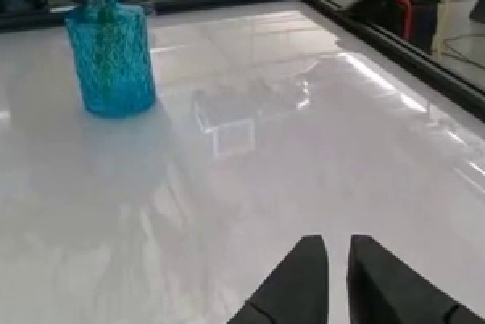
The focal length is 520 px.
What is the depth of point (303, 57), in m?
0.57
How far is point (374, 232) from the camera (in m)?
0.33
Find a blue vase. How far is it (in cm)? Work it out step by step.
Pixel: (105, 21)
Edge pixels: (75, 56), (148, 43)
Size in pixels = √((148 - 75)² + (56 - 43)²) = 74 px
True size ≈ 6.0 cm
Depth = focal length × true size / size in pixels = 520 × 6.0 / 74 = 42.2 cm
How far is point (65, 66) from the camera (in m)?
0.53
